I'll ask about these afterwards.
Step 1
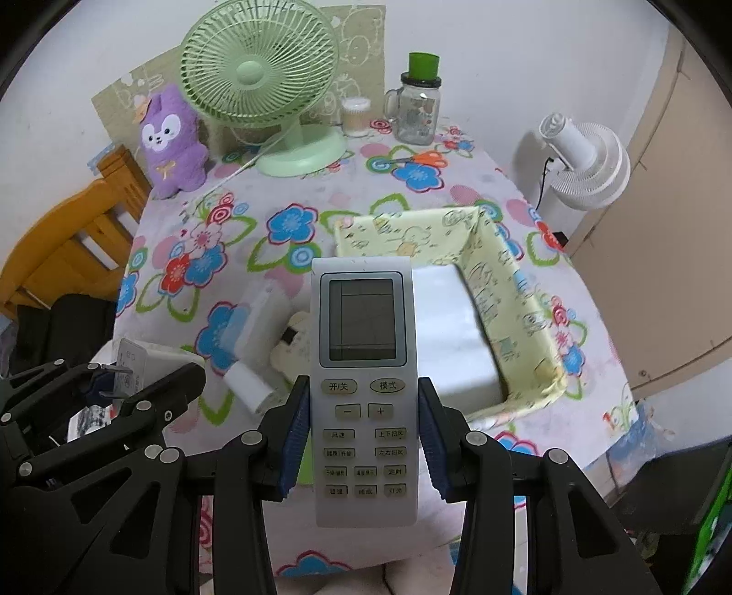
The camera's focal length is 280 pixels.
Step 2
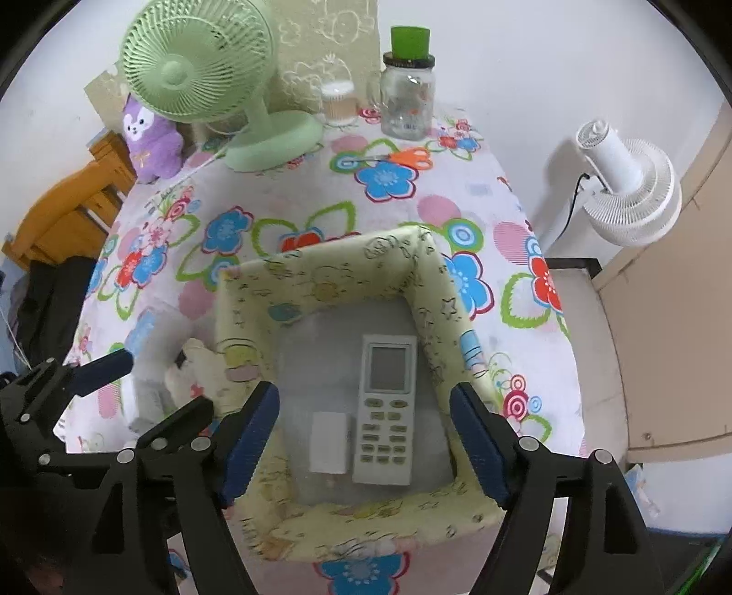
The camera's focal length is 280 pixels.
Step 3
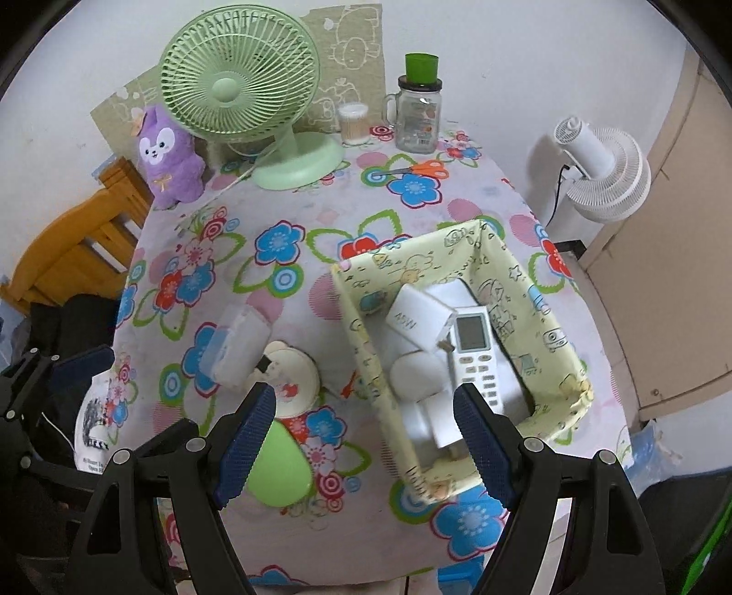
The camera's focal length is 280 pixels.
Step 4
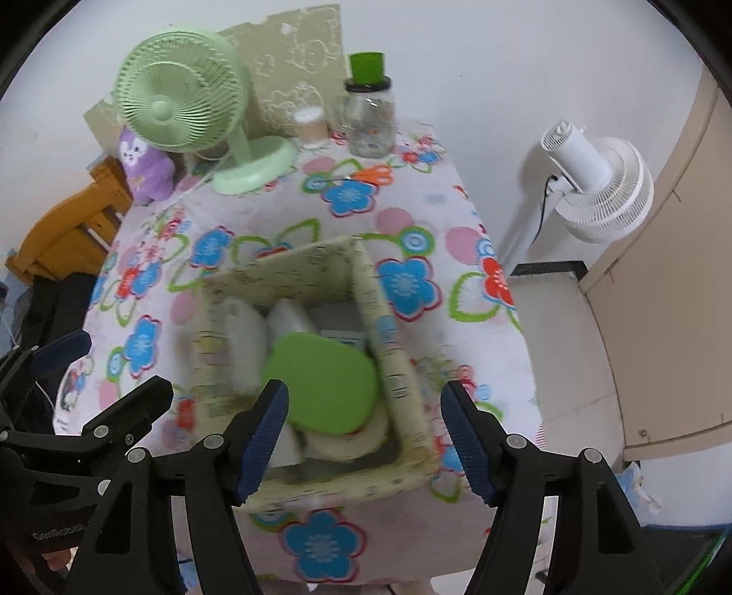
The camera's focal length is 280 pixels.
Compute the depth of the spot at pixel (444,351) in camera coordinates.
That's 28.1 cm.
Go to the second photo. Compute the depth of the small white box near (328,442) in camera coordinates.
It's roughly 18.4 cm from the lens.
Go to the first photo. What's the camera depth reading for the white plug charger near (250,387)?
Somewhere near 22.7 cm.
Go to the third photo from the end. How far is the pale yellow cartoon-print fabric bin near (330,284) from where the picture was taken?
Its depth is about 21.5 cm.
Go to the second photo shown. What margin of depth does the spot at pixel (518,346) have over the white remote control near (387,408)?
By about 4.1 cm.
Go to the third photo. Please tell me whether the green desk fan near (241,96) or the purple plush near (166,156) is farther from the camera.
The purple plush, by depth.
